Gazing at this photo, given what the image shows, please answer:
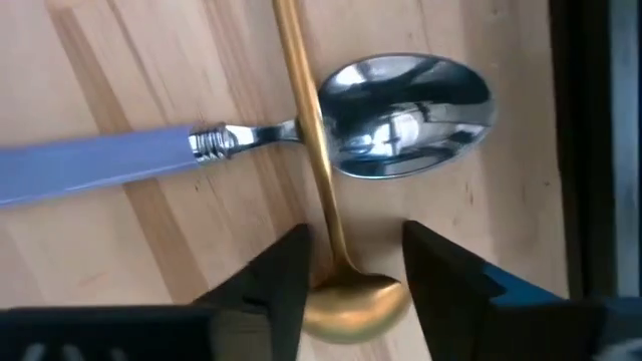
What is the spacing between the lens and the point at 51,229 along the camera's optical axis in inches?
4.45

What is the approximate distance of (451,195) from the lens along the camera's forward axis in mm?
111

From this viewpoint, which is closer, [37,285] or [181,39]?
[181,39]

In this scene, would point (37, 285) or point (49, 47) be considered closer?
point (49, 47)

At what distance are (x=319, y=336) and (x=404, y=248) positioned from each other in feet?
0.139

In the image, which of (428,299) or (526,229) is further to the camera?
(526,229)

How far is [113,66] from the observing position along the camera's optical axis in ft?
0.324

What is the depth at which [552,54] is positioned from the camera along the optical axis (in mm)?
99

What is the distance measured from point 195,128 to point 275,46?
0.117 ft

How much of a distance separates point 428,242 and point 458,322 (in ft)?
0.075

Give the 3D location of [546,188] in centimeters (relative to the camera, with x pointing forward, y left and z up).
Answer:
(11.1, -7.5, -0.2)

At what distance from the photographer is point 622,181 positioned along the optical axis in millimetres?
91

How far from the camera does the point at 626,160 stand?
90 millimetres

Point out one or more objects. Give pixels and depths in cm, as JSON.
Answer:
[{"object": "bench", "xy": [140, 262], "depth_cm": 11.7}]

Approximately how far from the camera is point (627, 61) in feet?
0.274

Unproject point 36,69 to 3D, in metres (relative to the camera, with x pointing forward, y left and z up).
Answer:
(0.099, 0.089, 0.034)

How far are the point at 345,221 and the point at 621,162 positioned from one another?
0.267ft

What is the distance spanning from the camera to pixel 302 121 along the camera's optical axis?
0.093m
